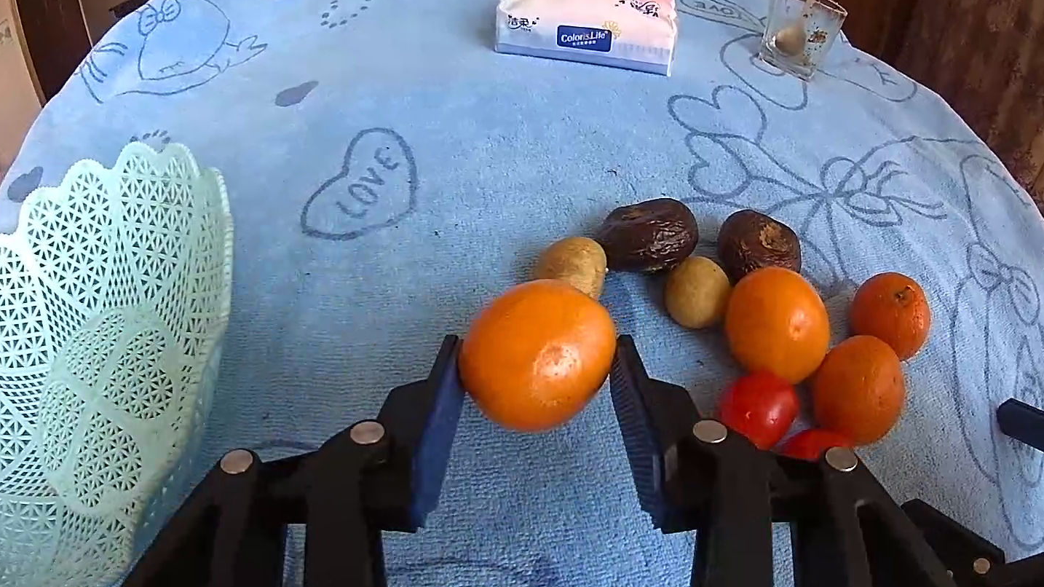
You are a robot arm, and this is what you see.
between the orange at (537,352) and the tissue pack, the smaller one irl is the orange.
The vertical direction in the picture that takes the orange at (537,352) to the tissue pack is up.
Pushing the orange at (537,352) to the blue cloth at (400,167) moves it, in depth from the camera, farther
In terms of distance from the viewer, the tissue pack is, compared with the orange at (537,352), farther.
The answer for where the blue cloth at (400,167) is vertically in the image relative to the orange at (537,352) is up.
